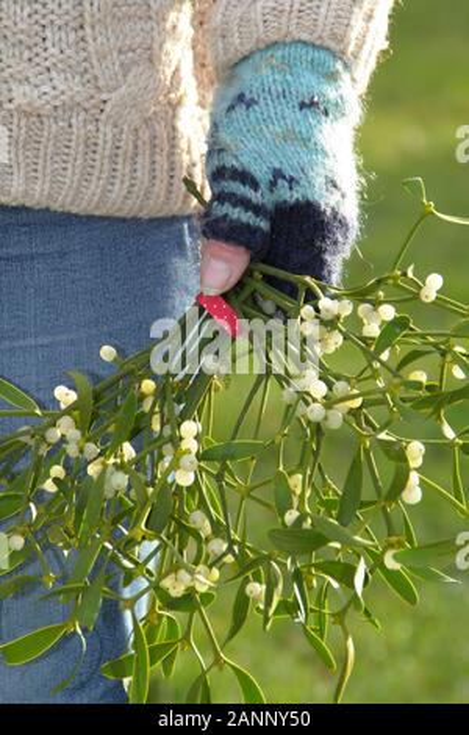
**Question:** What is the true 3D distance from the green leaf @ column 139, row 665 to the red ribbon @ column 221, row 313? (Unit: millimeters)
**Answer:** Close to 233 millimeters.

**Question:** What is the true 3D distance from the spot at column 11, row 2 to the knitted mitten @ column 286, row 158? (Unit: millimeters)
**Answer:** Close to 206 millimeters.

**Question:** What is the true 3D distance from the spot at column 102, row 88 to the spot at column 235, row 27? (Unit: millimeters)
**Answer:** Close to 97 millimeters.

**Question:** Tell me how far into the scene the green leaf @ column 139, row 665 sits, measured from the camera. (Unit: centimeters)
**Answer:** The depth is 140.2 centimeters.

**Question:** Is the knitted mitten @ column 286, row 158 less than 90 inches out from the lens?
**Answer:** Yes

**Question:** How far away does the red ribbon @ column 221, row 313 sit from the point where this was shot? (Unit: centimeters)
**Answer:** 149.6 centimeters from the camera.

